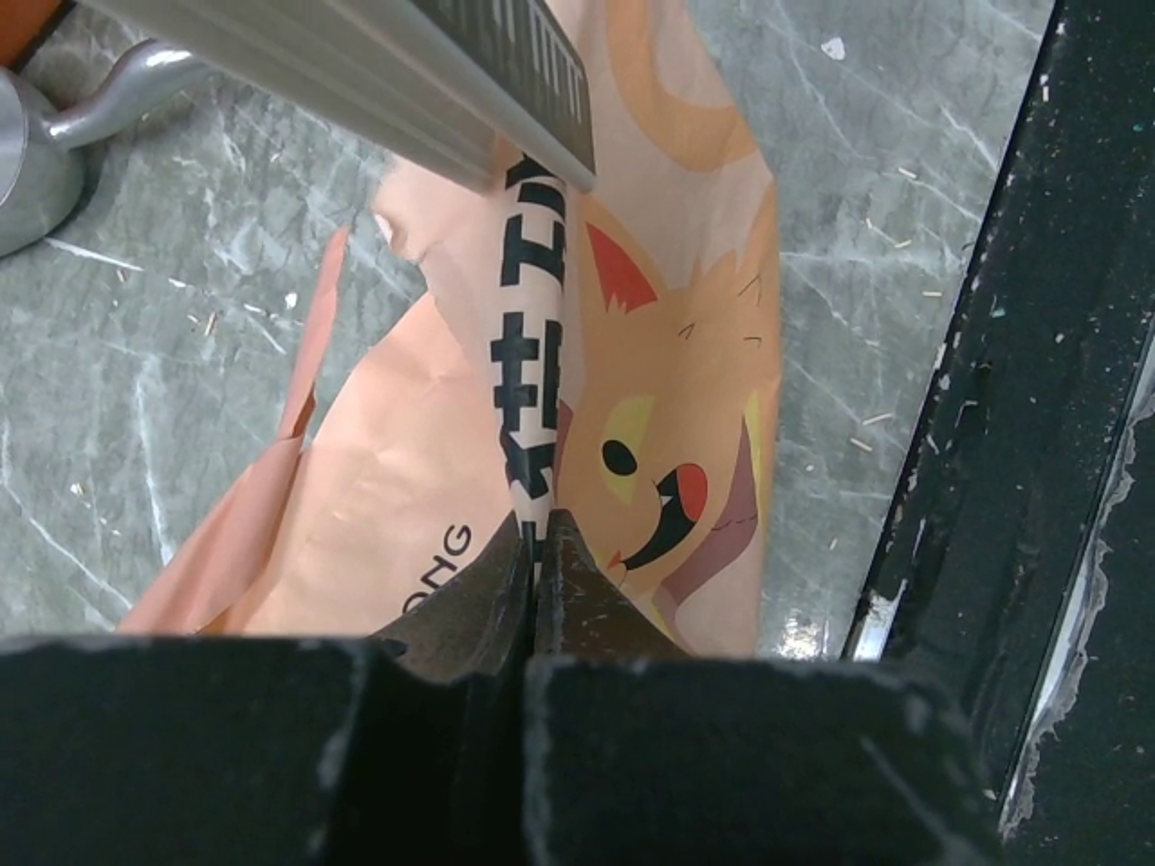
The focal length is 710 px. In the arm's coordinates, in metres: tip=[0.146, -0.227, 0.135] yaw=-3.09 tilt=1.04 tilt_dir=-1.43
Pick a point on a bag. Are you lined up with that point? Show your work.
Bag: pixel (636, 423)
Spot straight below the gripper: (609, 533)
Error right in the picture ≈ 0.016 m
Error up in the picture ≈ 0.025 m
Picture right, in the arm's axes = (cos(yaw), sin(yaw)) = (cos(-3.09), sin(-3.09)) = (-0.999, -0.052)
Picture up, in the arm's axes = (-sin(yaw), cos(yaw)) = (0.052, -0.999)
Move = error right × picture right + error up × picture up = 0.016 × (-0.999, -0.052) + 0.025 × (0.052, -0.999) = (-0.015, -0.026) m
New position = tip + move = (0.146, -0.227) + (-0.015, -0.026) = (0.131, -0.253) m
Distance to move = √((-0.015)² + (-0.026)²) = 0.030 m
Lined up (within 0.02 m)? 0.030 ≥ 0.02, so no
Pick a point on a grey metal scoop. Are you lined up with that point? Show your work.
Grey metal scoop: pixel (42, 139)
Spot straight below the gripper: (609, 533)
Error right in the picture ≈ -0.232 m
Error up in the picture ≈ 0.158 m
Picture right, in the arm's axes = (cos(yaw), sin(yaw)) = (cos(-3.09), sin(-3.09)) = (-0.999, -0.052)
Picture up, in the arm's axes = (-sin(yaw), cos(yaw)) = (0.052, -0.999)
Move = error right × picture right + error up × picture up = -0.232 × (-0.999, -0.052) + 0.158 × (0.052, -0.999) = (0.240, -0.146) m
New position = tip + move = (0.146, -0.227) + (0.240, -0.146) = (0.386, -0.373) m
Distance to move = √(0.240² + (-0.146)²) = 0.281 m
Lined up (within 0.02 m)? 0.281 ≥ 0.02, so no
